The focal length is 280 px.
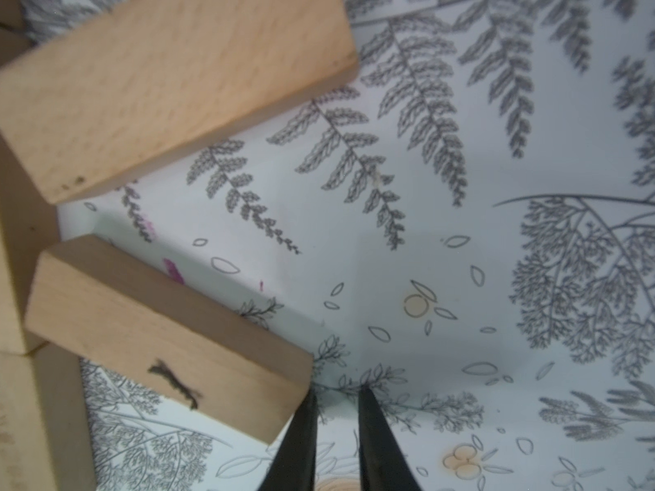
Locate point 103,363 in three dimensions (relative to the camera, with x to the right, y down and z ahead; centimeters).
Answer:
(-6.1, 3.0, 7.7)

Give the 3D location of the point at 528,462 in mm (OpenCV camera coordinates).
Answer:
(76, 77, 101)

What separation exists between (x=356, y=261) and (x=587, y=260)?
67 mm

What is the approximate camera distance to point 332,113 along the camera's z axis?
6.9 cm

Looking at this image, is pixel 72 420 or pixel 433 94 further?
pixel 72 420

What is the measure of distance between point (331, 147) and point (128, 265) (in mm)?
65

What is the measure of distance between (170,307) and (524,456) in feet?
0.435

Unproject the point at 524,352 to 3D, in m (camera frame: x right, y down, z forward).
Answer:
(0.064, 0.033, 0.087)

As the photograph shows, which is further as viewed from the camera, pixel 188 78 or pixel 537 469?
pixel 537 469

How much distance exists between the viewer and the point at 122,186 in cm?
7.7

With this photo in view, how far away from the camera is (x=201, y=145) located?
0.067 m

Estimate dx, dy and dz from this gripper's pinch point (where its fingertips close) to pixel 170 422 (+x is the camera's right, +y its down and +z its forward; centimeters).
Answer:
(-6.1, 1.0, 0.8)

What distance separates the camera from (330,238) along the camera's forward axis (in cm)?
7.9

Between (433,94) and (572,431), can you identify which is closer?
(433,94)

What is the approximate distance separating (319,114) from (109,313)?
7.2 centimetres

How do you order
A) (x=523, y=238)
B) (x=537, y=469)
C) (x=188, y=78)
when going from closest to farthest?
1. (x=188, y=78)
2. (x=523, y=238)
3. (x=537, y=469)

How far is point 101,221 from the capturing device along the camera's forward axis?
0.264ft

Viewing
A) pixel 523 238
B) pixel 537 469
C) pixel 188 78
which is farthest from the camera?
pixel 537 469

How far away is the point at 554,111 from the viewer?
6.7 cm

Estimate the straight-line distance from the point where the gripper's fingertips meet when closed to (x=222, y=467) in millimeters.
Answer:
55

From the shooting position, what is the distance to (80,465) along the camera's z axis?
0.103 metres

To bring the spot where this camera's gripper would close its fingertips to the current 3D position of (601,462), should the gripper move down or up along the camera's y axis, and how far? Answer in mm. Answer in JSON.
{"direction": "down", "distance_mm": 25}

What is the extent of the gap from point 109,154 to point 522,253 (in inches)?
4.21

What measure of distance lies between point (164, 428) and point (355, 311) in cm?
8.4

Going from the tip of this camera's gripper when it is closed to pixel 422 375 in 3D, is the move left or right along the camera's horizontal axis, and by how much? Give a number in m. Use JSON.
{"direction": "right", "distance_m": 0.029}

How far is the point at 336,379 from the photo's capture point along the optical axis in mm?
94

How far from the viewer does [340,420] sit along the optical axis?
0.324 feet
